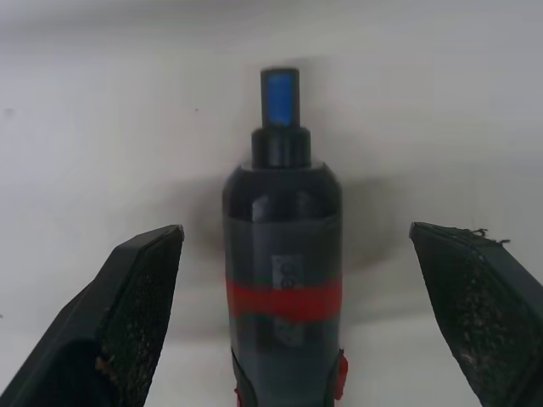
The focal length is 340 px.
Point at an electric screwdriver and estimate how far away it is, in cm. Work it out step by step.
Pixel: (283, 247)
Endpoints: (224, 239), (341, 236)
Size in pixels = sqrt((341 - 224)^2 + (239 - 236)^2) = 117 px
Actual size: about 3.4 cm
Distance = focal length * actual size / size in pixels = 340 * 3.4 / 117 = 9.9 cm
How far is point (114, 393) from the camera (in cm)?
6.1
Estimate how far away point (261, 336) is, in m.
0.097
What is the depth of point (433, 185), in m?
0.108
